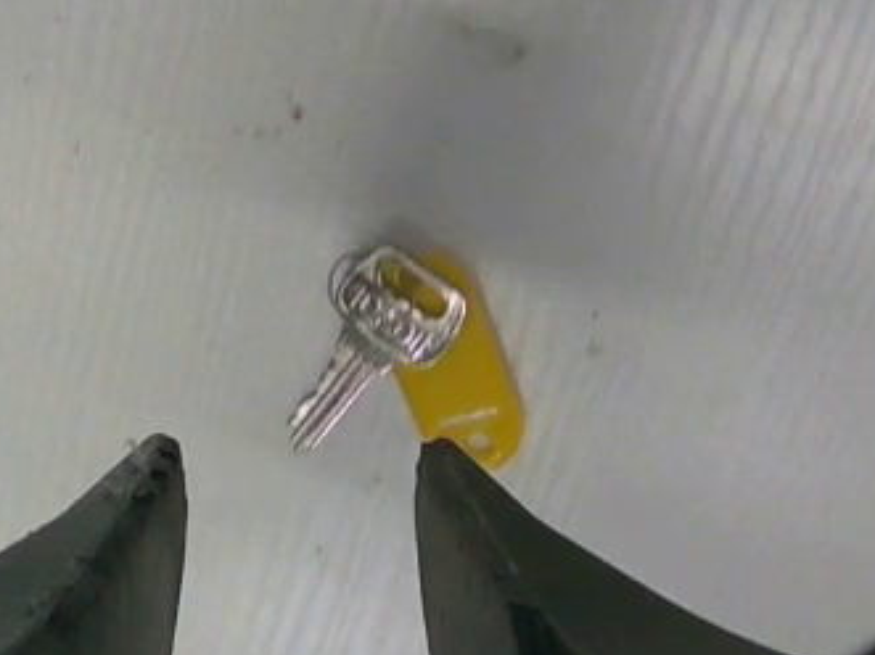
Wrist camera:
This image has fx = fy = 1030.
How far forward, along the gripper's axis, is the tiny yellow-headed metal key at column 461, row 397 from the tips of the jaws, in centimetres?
The fingertips would draw even with the tiny yellow-headed metal key at column 461, row 397 after a forward move of 4.3 cm.

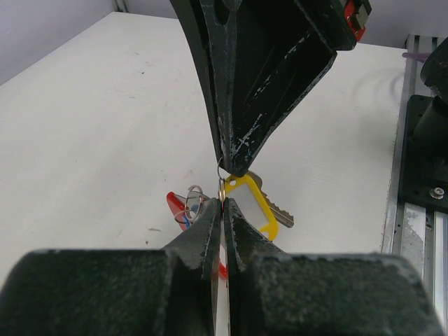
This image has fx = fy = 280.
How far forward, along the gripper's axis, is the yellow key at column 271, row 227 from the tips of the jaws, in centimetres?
The fingertips would draw even with the yellow key at column 271, row 227 after a forward move of 6.5 cm.

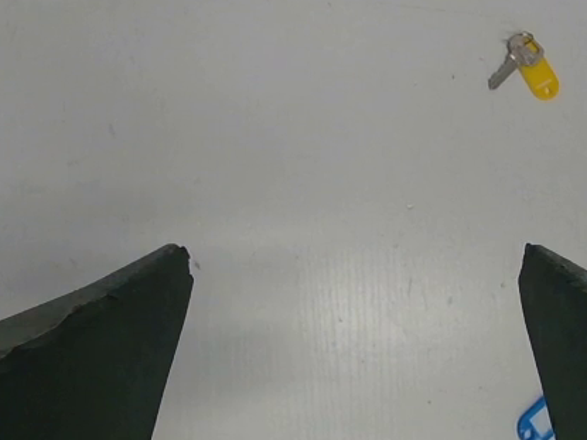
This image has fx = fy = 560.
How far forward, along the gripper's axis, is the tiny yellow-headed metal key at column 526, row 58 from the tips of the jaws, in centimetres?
The fingertips would draw even with the tiny yellow-headed metal key at column 526, row 58 after a forward move of 24.6 cm.

